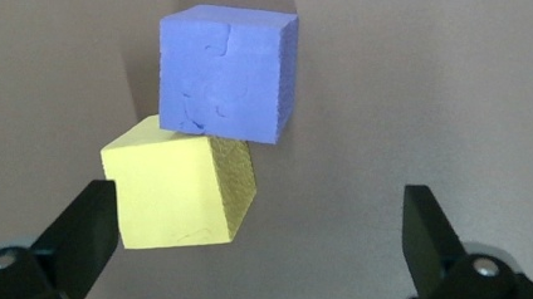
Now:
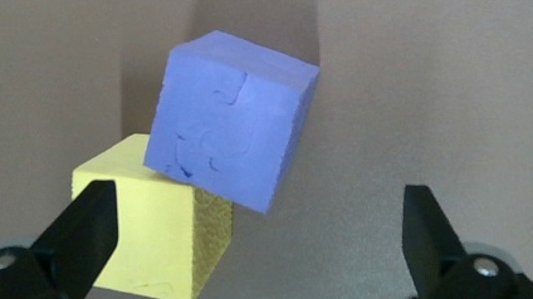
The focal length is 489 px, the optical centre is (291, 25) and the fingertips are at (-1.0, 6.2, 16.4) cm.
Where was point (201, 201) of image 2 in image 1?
[219, 151]
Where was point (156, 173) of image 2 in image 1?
[173, 133]
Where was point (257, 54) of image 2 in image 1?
[238, 13]
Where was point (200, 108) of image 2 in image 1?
[197, 65]
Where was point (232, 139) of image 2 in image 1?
[231, 86]
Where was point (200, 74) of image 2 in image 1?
[190, 35]
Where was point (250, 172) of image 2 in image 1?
[254, 110]
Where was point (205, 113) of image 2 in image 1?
[202, 68]
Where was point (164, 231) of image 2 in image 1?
[191, 183]
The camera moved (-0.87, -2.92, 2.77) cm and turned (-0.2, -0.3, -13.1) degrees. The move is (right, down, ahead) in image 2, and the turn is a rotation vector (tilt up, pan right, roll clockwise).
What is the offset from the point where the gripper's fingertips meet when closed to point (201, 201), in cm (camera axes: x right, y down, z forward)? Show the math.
In image 1: (219, 151)
Lens distortion: small
With the camera's turn undone = (219, 151) rotated by (0.2, 0.3, 13.1) degrees = (195, 130)
Shift in y = 130 − 201 = -71 px
Pixels from centre = 130 − 25 = 105 px
Depth = (focal length × move down − pixels from centre × move ahead) / shift = (489 × (-2.92) − 105 × 2.77) / (-71) = (-1427.88 − 290.85) / (-71) = -1718.73 / (-71) = 24.2 cm
Right of the camera = (x − centre x) × depth / focal length = (201 − 291) × 24.2 / 489 = -4.5 cm
Down from the camera = (y − centre y) × depth / focal length = (201 − 25) × 24.2 / 489 = 8.7 cm
Offset = (right, down, depth) − fingertips = (-4.5, 8.7, 24.2) − (-1.0, 6.2, 16.4) = (-3.5, 2.5, 7.8) cm
Between the fingers? no
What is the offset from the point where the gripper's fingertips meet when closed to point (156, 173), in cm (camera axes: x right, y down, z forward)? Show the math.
In image 1: (173, 133)
Lens distortion: small
With the camera's turn undone = (173, 133) rotated by (0.2, 0.3, 13.1) degrees = (155, 102)
Shift in y = 102 − 173 = -71 px
Pixels from centre = 102 − 25 = 77 px
Depth = (focal length × move down − pixels from centre × move ahead) / shift = (489 × (-2.92) − 77 × 2.77) / (-71) = (-1427.88 − 213.29) / (-71) = -1641.17 / (-71) = 23.1 cm
Right of the camera = (x − centre x) × depth / focal length = (156 − 291) × 23.1 / 489 = -6.4 cm
Down from the camera = (y − centre y) × depth / focal length = (173 − 25) × 23.1 / 489 = 7.0 cm
Offset = (right, down, depth) − fingertips = (-6.4, 7.0, 23.1) − (-1.0, 6.2, 16.4) = (-5.4, 0.8, 6.7) cm
Between the fingers? no
